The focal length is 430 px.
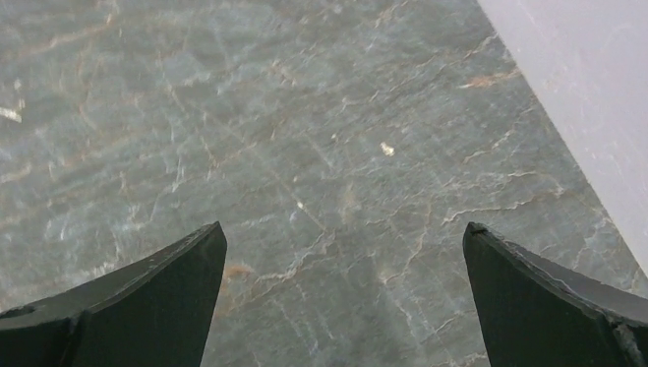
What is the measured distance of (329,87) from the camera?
0.933ft

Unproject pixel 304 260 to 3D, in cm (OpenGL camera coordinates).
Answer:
(-1.0, -3.9, -21.8)

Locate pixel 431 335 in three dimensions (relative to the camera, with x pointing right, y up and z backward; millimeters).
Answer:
(55, -77, -213)

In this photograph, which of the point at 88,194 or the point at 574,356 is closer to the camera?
the point at 574,356

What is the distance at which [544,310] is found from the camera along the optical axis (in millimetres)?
87

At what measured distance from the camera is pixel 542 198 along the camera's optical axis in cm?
27.8

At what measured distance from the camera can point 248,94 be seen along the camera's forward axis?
0.27 metres

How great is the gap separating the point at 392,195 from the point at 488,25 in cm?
21.4

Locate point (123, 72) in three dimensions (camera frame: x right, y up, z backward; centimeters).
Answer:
(-11.6, 6.5, -25.2)

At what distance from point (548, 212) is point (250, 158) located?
0.20 meters

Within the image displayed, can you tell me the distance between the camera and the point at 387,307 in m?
0.21

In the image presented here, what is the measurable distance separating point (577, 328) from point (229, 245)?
168mm

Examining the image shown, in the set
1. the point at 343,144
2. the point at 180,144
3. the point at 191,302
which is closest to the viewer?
the point at 191,302

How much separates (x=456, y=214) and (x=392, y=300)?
0.07 m

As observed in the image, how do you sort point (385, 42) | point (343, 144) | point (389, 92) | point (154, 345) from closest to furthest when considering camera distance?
1. point (154, 345)
2. point (343, 144)
3. point (389, 92)
4. point (385, 42)

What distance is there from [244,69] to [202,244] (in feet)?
0.57

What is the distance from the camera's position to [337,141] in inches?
10.34

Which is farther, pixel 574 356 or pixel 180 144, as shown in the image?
pixel 180 144

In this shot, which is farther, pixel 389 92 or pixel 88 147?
pixel 389 92

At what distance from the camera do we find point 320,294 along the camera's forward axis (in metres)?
0.21

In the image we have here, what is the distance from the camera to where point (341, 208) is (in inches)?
9.41

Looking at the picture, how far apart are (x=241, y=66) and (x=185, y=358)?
0.663 feet

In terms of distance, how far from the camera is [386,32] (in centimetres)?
32.7
